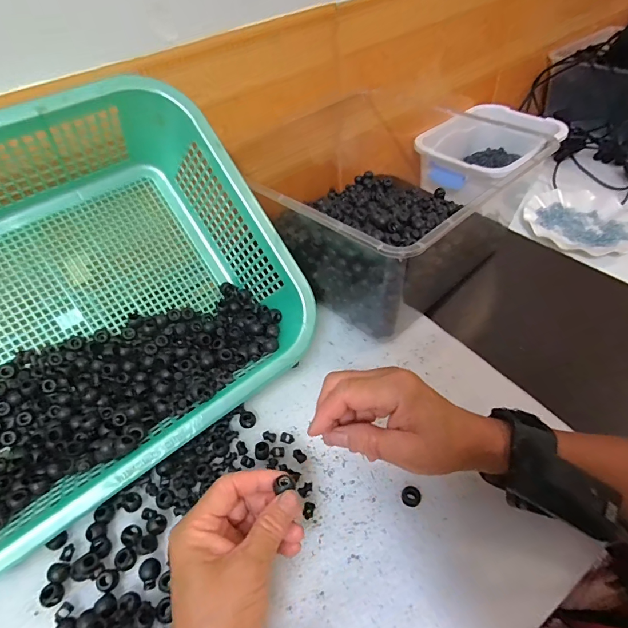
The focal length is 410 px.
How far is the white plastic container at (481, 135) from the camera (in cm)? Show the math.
Opposite edges: (427, 190), (547, 118)
Real span ≈ 27.5 cm
Apparent span = √((547 - 427)² + (190 - 118)²) = 140 px
Depth = focal length · real span / apparent span = 410 · 27.5 / 140 = 80.5 cm
